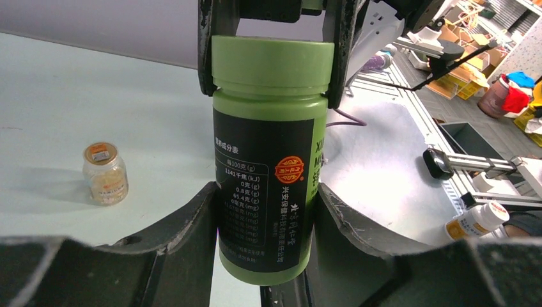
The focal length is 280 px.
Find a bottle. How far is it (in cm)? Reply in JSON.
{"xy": [271, 73], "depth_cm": 9.6}
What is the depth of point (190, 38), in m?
0.684
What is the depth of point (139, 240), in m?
0.073
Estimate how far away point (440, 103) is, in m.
2.879
